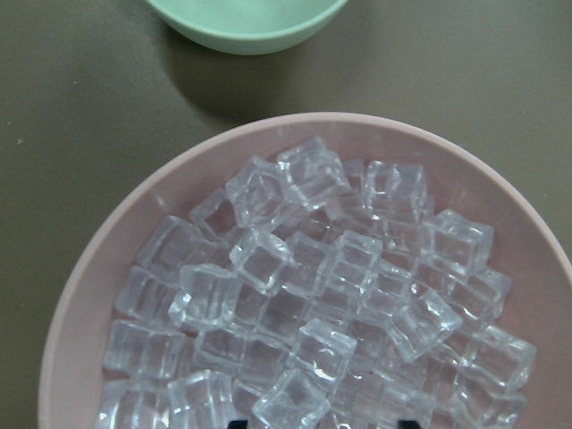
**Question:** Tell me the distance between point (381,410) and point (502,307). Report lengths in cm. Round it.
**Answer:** 8 centimeters

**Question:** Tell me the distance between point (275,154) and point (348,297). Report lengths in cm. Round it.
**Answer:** 8 centimeters

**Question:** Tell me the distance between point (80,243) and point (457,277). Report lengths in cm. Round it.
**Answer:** 20 centimeters

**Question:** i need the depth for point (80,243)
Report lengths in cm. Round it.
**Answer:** 24 centimeters

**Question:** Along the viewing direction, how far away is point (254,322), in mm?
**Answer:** 188 millimeters

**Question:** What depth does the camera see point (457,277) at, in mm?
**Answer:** 193 millimeters

